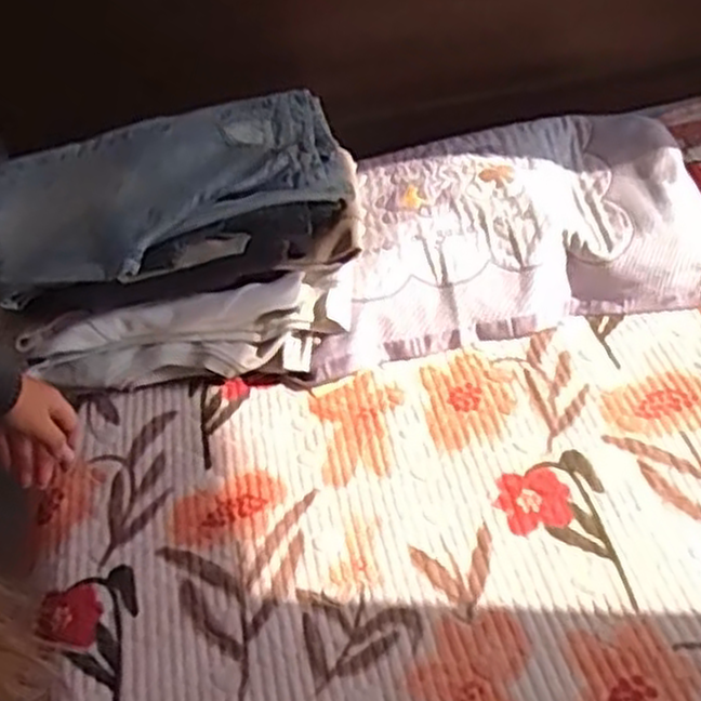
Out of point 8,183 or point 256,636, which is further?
point 8,183

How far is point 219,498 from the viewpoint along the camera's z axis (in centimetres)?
108.1

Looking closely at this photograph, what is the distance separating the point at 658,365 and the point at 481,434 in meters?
0.273

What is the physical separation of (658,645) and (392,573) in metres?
0.291

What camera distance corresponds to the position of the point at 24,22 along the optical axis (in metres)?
1.257

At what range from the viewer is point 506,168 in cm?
126.2

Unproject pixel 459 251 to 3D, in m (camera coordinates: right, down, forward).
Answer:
(0.152, -0.138, 1.217)

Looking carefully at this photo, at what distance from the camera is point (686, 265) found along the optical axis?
1.240 m

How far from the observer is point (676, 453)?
3.465 feet

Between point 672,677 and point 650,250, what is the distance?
61.7 cm

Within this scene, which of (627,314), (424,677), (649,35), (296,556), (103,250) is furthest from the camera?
(649,35)

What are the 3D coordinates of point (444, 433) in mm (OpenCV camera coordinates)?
(121, 107, 1113)

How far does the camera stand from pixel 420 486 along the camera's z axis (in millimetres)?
1057

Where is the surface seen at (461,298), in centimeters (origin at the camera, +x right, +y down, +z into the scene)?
(15.5, -7.3, 121.4)

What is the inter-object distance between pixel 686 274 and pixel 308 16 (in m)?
0.654

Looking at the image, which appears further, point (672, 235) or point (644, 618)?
point (672, 235)

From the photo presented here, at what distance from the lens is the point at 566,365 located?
3.874 feet

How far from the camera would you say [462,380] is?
1177 millimetres

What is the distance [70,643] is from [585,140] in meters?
0.993

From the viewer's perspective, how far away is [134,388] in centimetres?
121.6

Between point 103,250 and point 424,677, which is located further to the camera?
point 103,250

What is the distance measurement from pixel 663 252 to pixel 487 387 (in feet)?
1.107

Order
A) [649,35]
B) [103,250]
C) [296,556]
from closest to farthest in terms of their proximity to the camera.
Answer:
[296,556] < [103,250] < [649,35]
